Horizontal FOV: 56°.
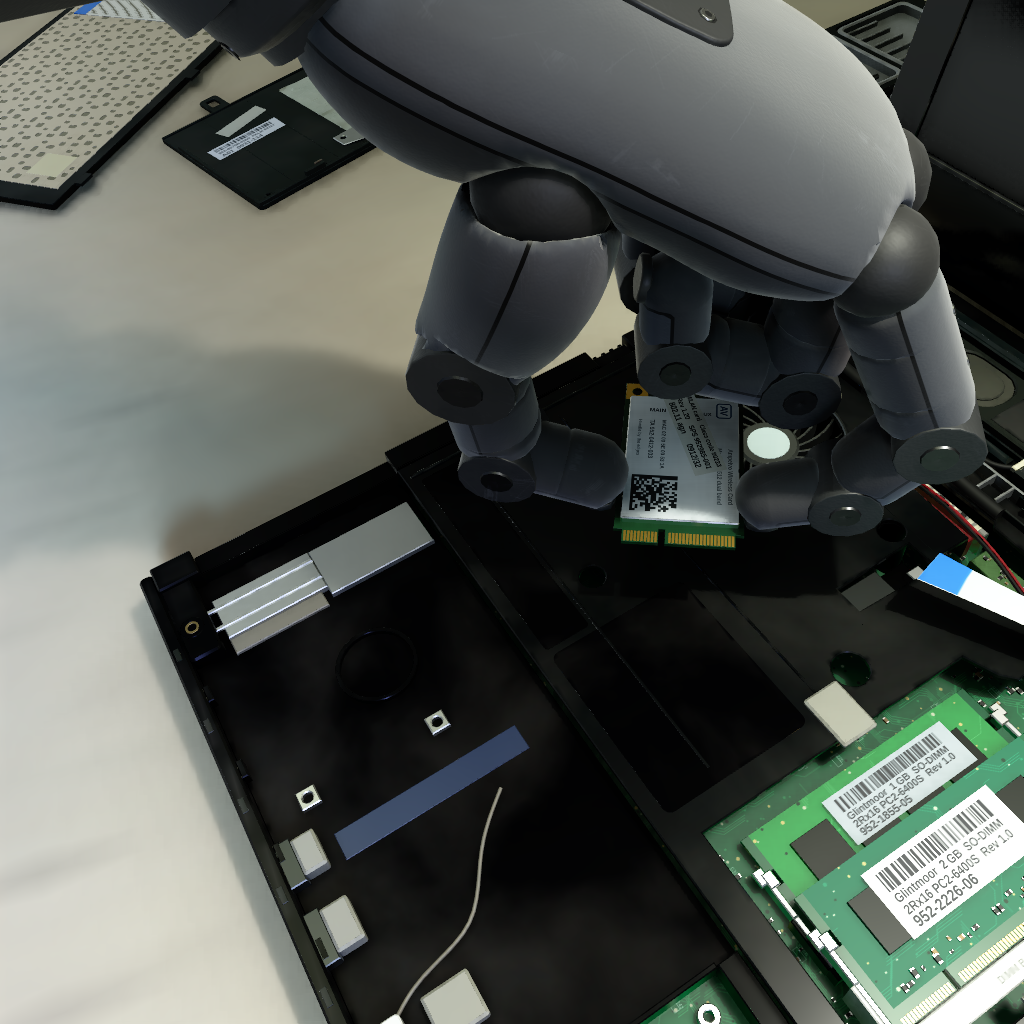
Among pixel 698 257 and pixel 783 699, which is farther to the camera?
pixel 783 699

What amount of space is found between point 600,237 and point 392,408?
181mm

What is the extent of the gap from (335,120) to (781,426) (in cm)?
31.1

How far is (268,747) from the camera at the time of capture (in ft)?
0.777

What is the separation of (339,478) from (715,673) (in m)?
0.140

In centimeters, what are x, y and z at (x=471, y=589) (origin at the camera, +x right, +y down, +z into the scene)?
(-1.1, 2.1, 26.0)

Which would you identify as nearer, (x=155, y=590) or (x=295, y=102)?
(x=155, y=590)

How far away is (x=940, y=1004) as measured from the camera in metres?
0.188

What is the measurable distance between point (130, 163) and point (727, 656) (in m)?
0.365

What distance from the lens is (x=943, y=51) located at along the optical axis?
280 millimetres

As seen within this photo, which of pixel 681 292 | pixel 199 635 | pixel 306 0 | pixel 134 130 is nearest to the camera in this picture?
pixel 306 0

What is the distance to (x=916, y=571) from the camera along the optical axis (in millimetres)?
247

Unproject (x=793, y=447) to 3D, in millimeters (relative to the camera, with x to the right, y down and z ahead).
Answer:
(81, -18, 274)

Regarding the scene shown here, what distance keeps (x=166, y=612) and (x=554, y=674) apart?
0.108 meters

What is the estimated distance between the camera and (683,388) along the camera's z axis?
0.208m

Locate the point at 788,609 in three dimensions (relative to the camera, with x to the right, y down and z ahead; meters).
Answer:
(0.069, 0.024, 0.240)

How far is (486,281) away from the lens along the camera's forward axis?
0.158 metres

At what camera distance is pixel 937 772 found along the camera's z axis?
0.716 feet

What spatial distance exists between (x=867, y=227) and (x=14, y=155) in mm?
430

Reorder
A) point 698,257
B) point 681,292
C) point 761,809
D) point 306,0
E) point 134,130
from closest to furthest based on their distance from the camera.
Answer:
point 306,0
point 698,257
point 681,292
point 761,809
point 134,130

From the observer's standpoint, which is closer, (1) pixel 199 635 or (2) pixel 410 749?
(2) pixel 410 749

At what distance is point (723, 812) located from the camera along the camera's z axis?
0.689 feet

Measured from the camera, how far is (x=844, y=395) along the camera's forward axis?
282 mm
